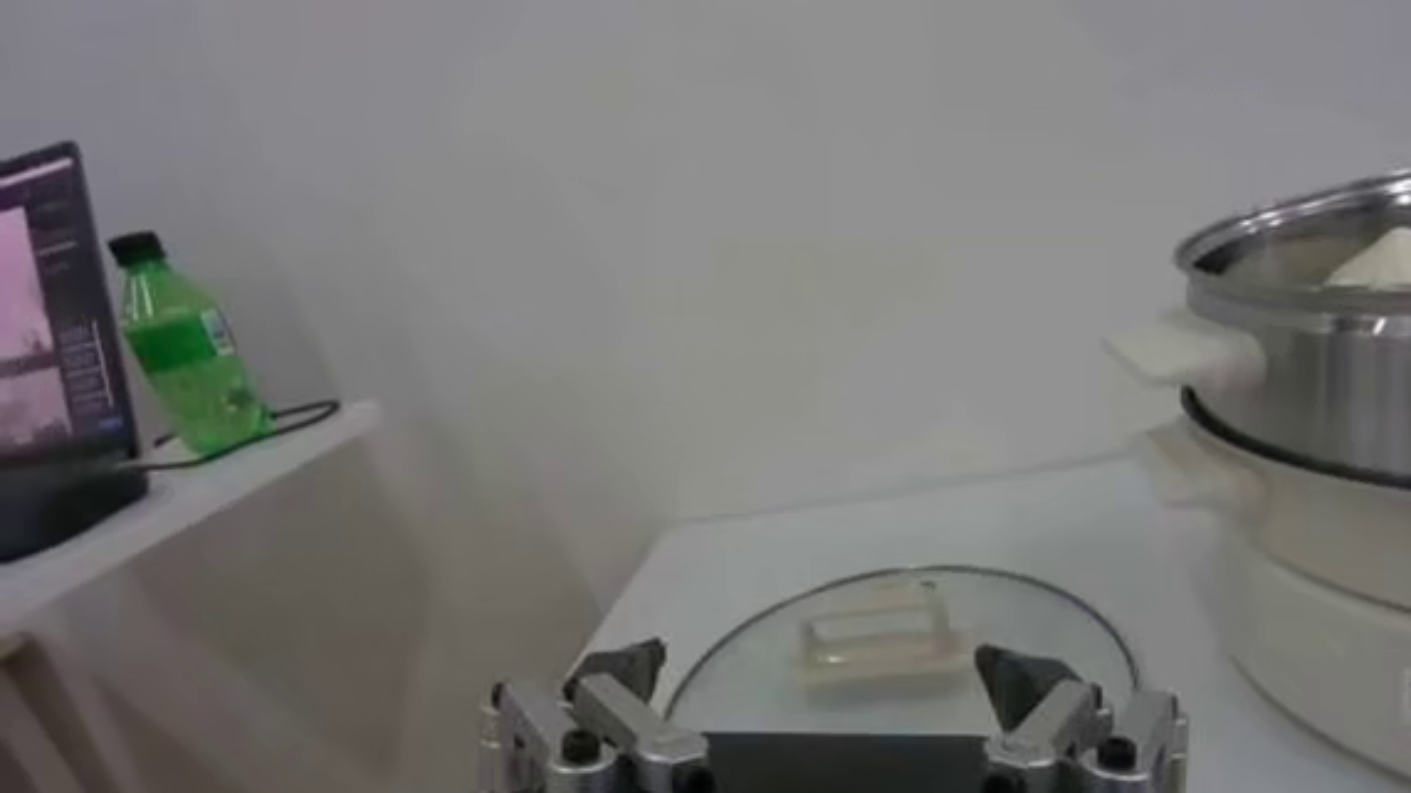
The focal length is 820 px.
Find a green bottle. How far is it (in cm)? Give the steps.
Location: (189, 347)
Edge pixels: (129, 236), (234, 446)
Apparent size = sqrt((234 - 129)^2 + (446 - 236)^2) = 235 px
Real size ≈ 16.5 cm
Depth = focal length * real size / apparent size = 820 * 16.5 / 235 = 57.6 cm
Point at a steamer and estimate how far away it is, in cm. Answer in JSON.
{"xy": [1385, 396], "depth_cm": 28.8}
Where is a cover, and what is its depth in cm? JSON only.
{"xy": [1039, 618], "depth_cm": 52.6}
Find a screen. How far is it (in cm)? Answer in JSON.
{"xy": [50, 322], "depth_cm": 66.5}
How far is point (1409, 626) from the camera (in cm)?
31.6
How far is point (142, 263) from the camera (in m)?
0.588
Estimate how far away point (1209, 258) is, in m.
0.422
